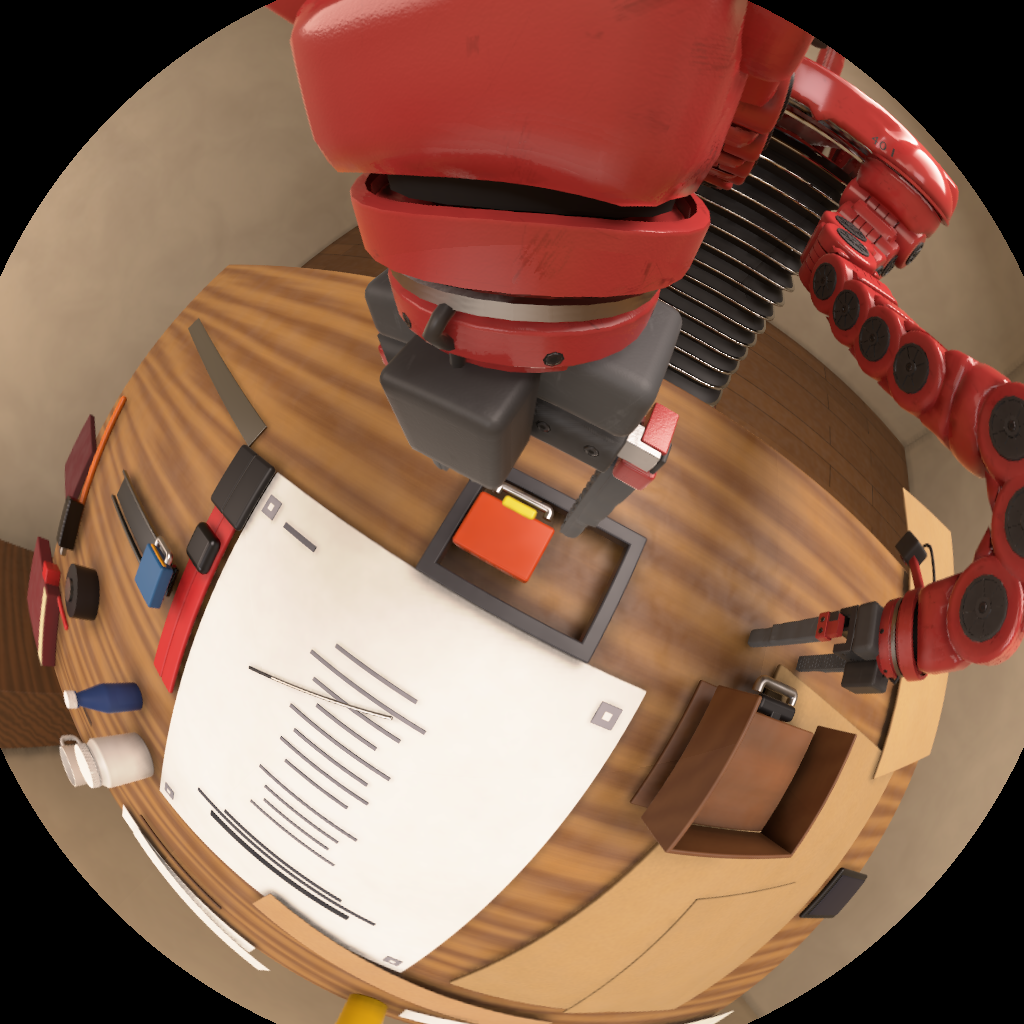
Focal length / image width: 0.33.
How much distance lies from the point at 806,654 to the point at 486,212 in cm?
46.5

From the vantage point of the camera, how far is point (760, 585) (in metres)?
0.291

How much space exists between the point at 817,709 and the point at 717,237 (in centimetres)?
84.3

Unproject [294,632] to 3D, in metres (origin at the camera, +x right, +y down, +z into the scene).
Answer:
(-0.210, 0.116, 0.268)

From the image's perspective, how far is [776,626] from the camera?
0.237 meters

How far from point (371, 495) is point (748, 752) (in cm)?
43.9

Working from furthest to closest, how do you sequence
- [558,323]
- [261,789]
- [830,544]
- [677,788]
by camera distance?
[830,544] > [261,789] > [677,788] > [558,323]

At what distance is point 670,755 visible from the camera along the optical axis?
0.778ft

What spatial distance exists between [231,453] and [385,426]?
231mm

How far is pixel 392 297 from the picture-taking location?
0.233 ft

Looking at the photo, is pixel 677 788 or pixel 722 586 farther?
pixel 722 586

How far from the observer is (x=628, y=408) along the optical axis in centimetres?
6.8

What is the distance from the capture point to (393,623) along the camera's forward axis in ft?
0.899

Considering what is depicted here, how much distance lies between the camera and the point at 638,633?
0.920 feet

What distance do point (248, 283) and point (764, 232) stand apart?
1.069m

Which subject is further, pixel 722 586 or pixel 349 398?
pixel 349 398

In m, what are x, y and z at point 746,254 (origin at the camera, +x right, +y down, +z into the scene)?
(0.494, -0.543, 0.446)

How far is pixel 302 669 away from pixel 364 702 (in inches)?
2.80

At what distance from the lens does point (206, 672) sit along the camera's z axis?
246mm

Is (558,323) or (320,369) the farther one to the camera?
(320,369)

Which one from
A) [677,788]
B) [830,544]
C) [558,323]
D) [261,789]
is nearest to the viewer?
[558,323]

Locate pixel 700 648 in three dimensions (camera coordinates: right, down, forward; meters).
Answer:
(0.182, 0.131, 0.274)

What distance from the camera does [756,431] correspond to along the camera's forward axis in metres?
1.212
